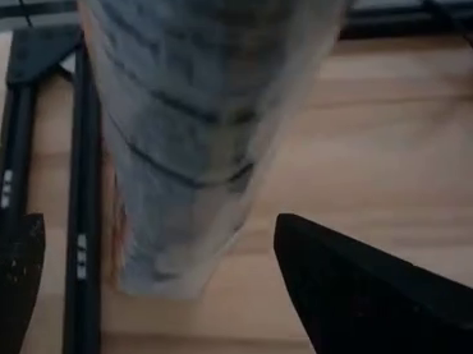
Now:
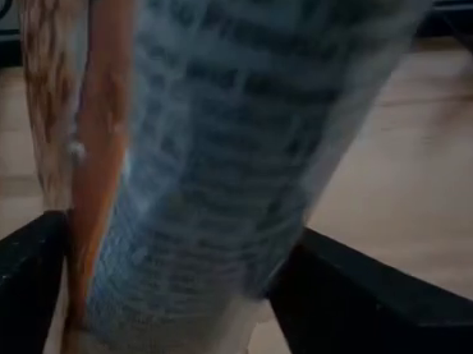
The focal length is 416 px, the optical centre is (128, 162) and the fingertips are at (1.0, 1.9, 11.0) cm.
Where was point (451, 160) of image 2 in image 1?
[431, 152]
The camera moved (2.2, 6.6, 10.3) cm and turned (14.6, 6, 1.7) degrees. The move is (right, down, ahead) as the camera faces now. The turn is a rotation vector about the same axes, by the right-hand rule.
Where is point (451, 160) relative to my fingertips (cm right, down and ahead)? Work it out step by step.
Same point in image 1: (431, 152)
Lens distortion: small
Without the rotation = (431, 152) rotated by (-14.6, -6, -1.7) degrees = (376, 249)
Shift in y = 249 - 160 = 89 px
Pixels from centre = 249 - 162 = 87 px
Depth = (focal length × move down - pixels from centre × move ahead) / shift = (416 × 6.6 - 87 × 10.3) / 89 = (2745.6 - 896.1) / 89 = 1849.5 / 89 = 20.8 cm
Right of the camera ≈ 16.4 cm
Down from the camera ≈ -0.1 cm
From the fingertips = (right, down, depth) - fingertips = (16.4, -0.1, 20.8) - (1.0, 1.9, 11.0) = (15.4, -2.0, 9.8) cm
Between the fingers? no
